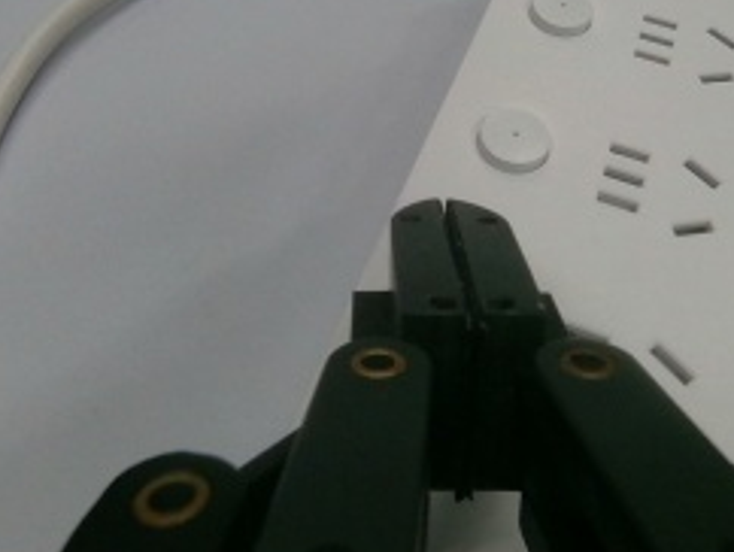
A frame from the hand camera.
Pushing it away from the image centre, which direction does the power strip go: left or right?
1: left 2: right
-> 2
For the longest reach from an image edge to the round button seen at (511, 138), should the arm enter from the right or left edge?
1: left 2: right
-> 1
